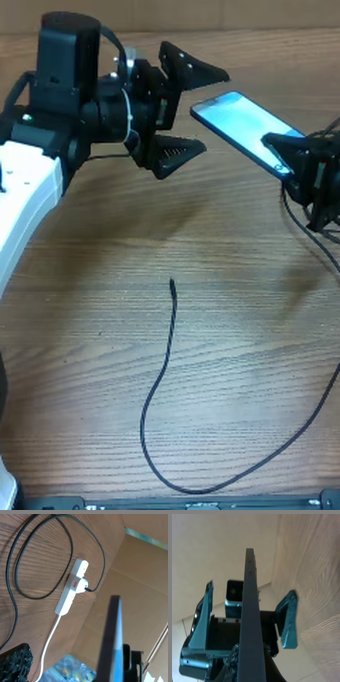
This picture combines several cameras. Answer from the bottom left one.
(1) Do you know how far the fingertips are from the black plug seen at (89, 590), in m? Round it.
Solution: 0.42 meters
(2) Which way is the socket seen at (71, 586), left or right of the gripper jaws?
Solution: left
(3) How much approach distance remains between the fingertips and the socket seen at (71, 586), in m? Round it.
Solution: 0.38 meters
